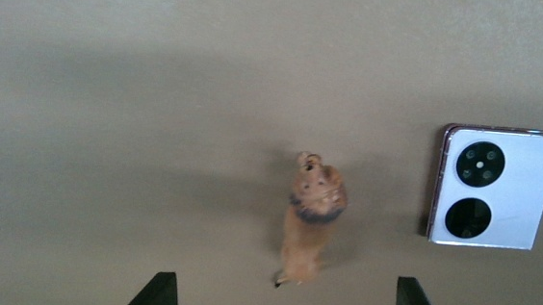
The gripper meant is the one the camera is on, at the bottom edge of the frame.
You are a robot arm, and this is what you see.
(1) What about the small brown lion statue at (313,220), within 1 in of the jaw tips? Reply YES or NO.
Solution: NO.
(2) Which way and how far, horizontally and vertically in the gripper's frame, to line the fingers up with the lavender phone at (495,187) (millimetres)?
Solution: 131 mm to the right, 35 mm up.
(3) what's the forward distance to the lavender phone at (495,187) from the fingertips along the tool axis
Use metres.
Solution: Approx. 0.08 m.
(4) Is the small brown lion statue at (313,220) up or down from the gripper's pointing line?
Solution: Up.
